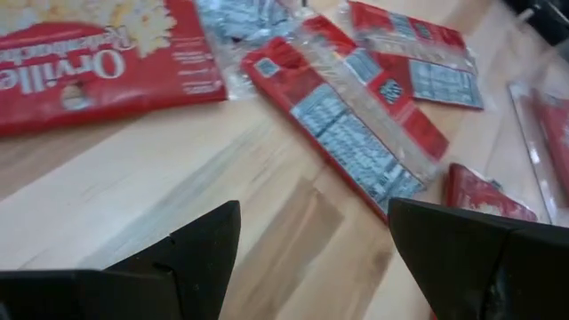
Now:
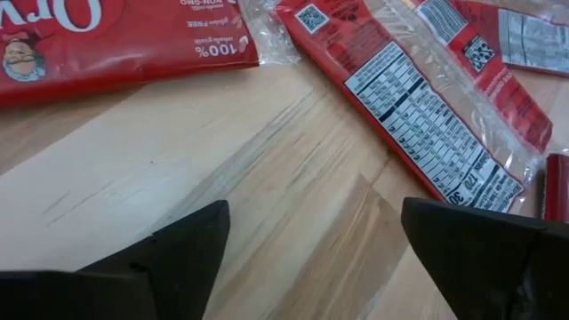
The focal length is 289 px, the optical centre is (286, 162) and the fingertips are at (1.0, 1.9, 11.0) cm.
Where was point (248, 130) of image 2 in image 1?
[220, 144]
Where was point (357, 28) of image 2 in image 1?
[299, 73]
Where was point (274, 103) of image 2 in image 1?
[239, 125]
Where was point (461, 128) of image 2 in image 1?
[377, 143]
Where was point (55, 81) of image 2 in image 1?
[91, 110]
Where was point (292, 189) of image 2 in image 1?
[251, 185]
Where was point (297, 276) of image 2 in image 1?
[253, 246]
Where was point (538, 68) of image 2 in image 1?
[443, 101]
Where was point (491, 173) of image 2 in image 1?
[399, 175]
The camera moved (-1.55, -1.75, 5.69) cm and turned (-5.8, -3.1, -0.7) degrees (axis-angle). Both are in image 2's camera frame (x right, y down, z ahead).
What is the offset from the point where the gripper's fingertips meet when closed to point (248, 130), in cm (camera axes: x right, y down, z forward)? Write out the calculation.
Same point in image 1: (220, 144)
Lens distortion: small
With the camera's turn undone = (220, 144) rotated by (5.8, 3.1, 0.7) degrees = (236, 114)
Shift in y = 114 − 130 = -16 px
Pixels from centre = 114 − 162 = -48 px
Depth = (focal length × move down − pixels from centre × move ahead) / shift = (289 × (-1.75) − (-48) × 5.69) / (-16) = (-505.75 − (-273.12)) / (-16) = -232.63 / (-16) = 14.5 cm
Right of the camera = (x − centre x) × depth / focal length = (248 − 286) × 14.5 / 289 = -1.9 cm
Down from the camera = (y − centre y) × depth / focal length = (130 − 162) × 14.5 / 289 = -1.6 cm
From the fingertips = (right, down, depth) − fingertips = (-1.9, -1.6, 14.5) − (1.0, 1.9, 11.0) = (-2.9, -3.5, 3.5) cm
Would the fingertips close on that exact spot? no
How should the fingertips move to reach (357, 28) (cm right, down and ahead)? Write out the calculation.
Same point in image 1: (299, 73)
Lens distortion: small
With the camera's turn undone = (299, 73) rotated by (5.8, 3.1, 0.7) degrees = (317, 40)
Shift in x = 317 − 357 = -40 px
Pixels from centre = 317 − 286 = 31 px
Depth = (focal length × move right − pixels from centre × move ahead) / shift = (289 × (-1.55) − 31 × 5.69) / (-40) = (-447.95 − 176.39) / (-40) = -624.34 / (-40) = 15.6 cm
Right of the camera = (x − centre x) × depth / focal length = (357 − 286) × 15.6 / 289 = 3.8 cm
Down from the camera = (y − centre y) × depth / focal length = (28 − 162) × 15.6 / 289 = -7.2 cm
From the fingertips = (right, down, depth) − fingertips = (3.8, -7.2, 15.6) − (1.0, 1.9, 11.0) = (2.8, -9.1, 4.6) cm
Would the fingertips close on that exact spot? no
